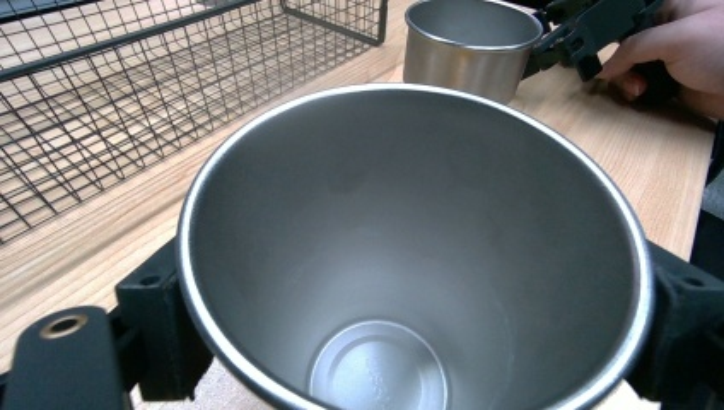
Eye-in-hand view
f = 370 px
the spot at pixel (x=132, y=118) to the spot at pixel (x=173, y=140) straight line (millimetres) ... 44
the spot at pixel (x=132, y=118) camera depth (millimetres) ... 271
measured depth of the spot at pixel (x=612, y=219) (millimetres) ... 68
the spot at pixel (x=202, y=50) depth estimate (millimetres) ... 351
